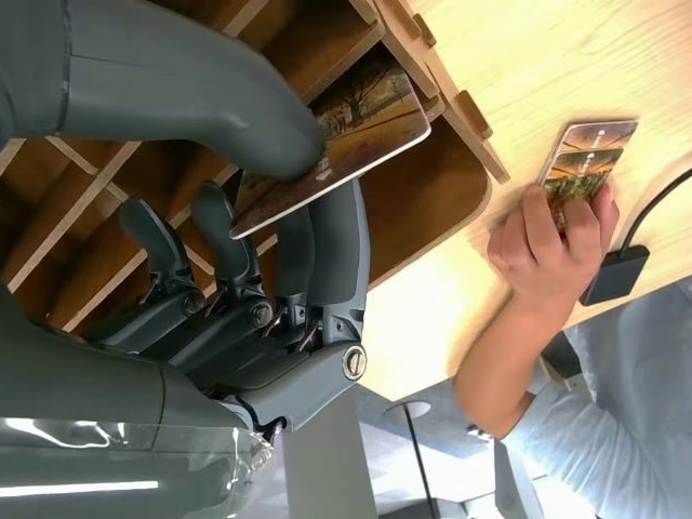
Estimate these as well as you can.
[request] Next: depth of the point at 661,263 minus depth of the point at 526,108. Roughly is fine.
[reply] 16 centimeters
[request] What's the depth of the point at 642,125 in this frame? Roughly is fine.
[reply] 31 centimeters
[request] I'd like the distance from the camera to the point at 523,194. Roughly is fine.
[reply] 34 centimeters
[request] What's the distance to the point at 617,27 from the camera position? Roughly is fine.
[reply] 25 centimeters
[request] Along the viewing direction, how far away is the point at 669,125? Roughly is fine.
[reply] 32 centimeters
[request] What's the z-distance of the point at 534,165 from the camera? Roughly is fine.
[reply] 32 centimeters
[request] Find the distance between the point at 661,263 and the point at 526,108. Roughly is fine.
[reply] 27 centimeters
